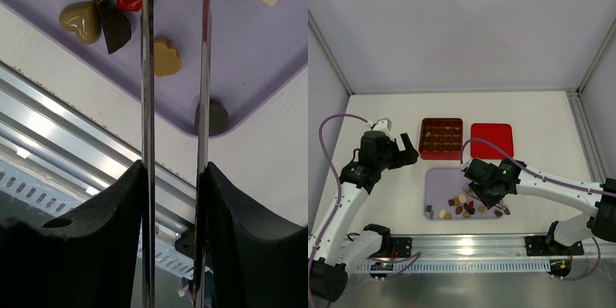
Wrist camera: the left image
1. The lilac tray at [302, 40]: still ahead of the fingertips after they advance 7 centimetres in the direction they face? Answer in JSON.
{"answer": true}
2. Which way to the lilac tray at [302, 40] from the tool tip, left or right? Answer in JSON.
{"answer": "right"}
